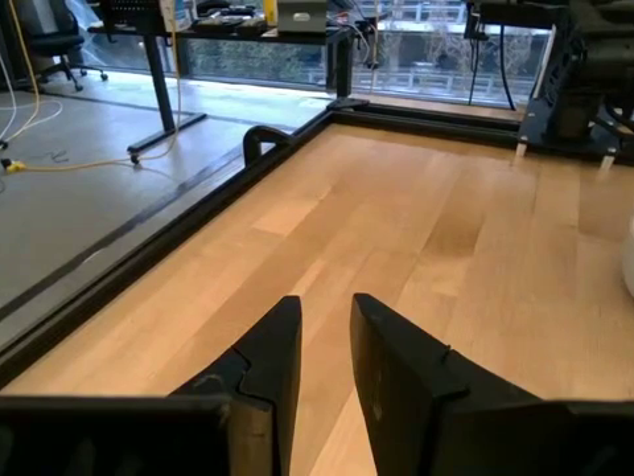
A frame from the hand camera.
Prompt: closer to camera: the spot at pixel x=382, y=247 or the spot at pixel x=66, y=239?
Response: spot at pixel x=382, y=247

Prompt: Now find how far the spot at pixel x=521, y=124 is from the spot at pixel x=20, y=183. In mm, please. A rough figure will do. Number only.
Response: 2821

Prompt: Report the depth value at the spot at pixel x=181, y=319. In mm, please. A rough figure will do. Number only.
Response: 370

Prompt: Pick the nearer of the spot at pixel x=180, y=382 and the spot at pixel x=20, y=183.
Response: spot at pixel x=180, y=382

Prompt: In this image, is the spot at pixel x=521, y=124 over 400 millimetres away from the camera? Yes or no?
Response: yes

